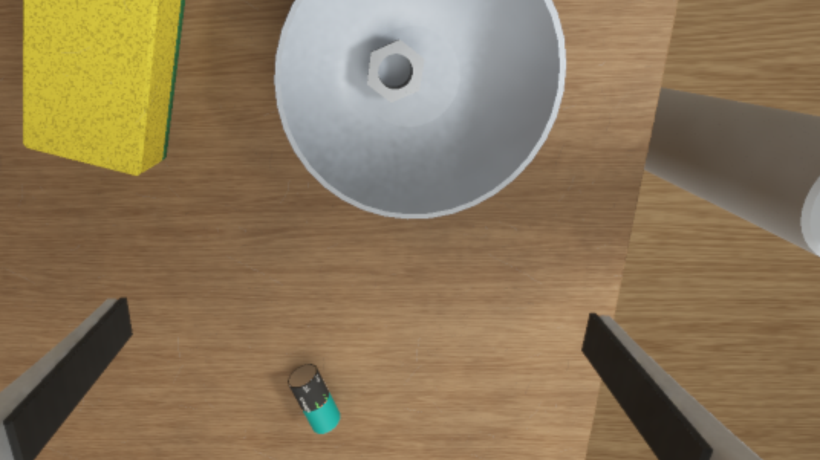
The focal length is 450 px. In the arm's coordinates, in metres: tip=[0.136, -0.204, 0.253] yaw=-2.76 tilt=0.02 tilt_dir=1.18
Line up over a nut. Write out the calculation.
Nut: at (409, 84)
Spot straight below the gripper: (365, 128)
Gap right in the image ~ 0.026 m
Gap up in the image ~ 0.030 m
Image right, in the arm's axes = (cos(yaw), sin(yaw)) = (cos(-2.76), sin(-2.76)) = (-0.928, -0.372)
Image up, in the arm's axes = (-sin(yaw), cos(yaw)) = (0.372, -0.928)
Move = gap right * image right + gap up * image up = 0.026 * (-0.928, -0.372) + 0.030 * (0.372, -0.928) = (-0.013, -0.038) m
Target = tip + move = (0.136, -0.204) + (-0.013, -0.038) = (0.123, -0.242) m
Distance to move = sqrt((-0.013)**2 + (-0.038)**2) = 0.040 m
Lined up before moving (within 0.02 m)? 0.040 >= 0.02, so no
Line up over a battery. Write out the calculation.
Battery: at (314, 398)
Spot straight below the gripper: (365, 128)
Gap right in the image ~ -0.034 m
Gap up in the image ~ -0.211 m
Image right, in the arm's axes = (cos(yaw), sin(yaw)) = (cos(-2.76), sin(-2.76)) = (-0.928, -0.372)
Image up, in the arm's axes = (-sin(yaw), cos(yaw)) = (0.372, -0.928)
Move = gap right * image right + gap up * image up = -0.034 * (-0.928, -0.372) + (-0.211) * (0.372, -0.928) = (-0.047, 0.208) m
Target = tip + move = (0.136, -0.204) + (-0.047, 0.208) = (0.089, 0.004) m
Distance to move = sqrt((-0.047)**2 + 0.208**2) = 0.213 m
Lined up before moving (within 0.02 m)? 0.213 >= 0.02, so no
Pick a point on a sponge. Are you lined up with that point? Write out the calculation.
Sponge: at (98, 61)
Spot straight below the gripper: (365, 128)
Gap right in the image ~ -0.153 m
Gap up in the image ~ 0.042 m
Image right, in the arm's axes = (cos(yaw), sin(yaw)) = (cos(-2.76), sin(-2.76)) = (-0.928, -0.372)
Image up, in the arm's axes = (-sin(yaw), cos(yaw)) = (0.372, -0.928)
Move = gap right * image right + gap up * image up = -0.153 * (-0.928, -0.372) + 0.042 * (0.372, -0.928) = (0.158, 0.018) m
Target = tip + move = (0.136, -0.204) + (0.158, 0.018) = (0.294, -0.186) m
Distance to move = sqrt(0.158**2 + 0.018**2) = 0.159 m
Lined up (within 0.02 m)? 0.159 >= 0.02, so no
